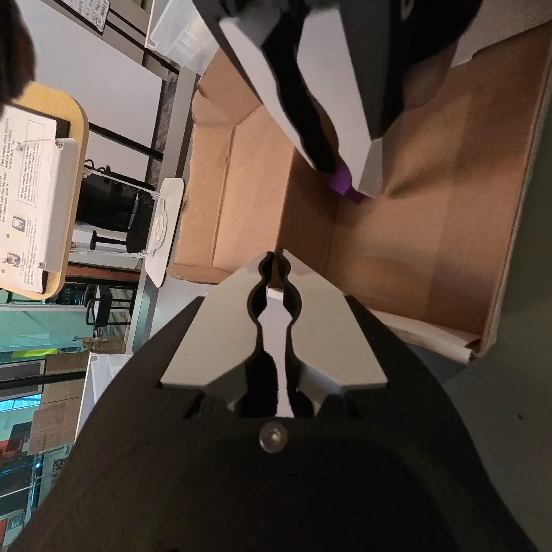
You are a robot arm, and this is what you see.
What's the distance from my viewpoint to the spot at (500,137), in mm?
114 mm
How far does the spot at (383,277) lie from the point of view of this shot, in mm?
148 mm
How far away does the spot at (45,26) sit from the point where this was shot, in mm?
2937 mm
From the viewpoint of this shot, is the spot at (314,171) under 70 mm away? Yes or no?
No
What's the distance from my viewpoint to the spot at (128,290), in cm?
435.7 cm
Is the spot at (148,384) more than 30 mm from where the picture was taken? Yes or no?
Yes
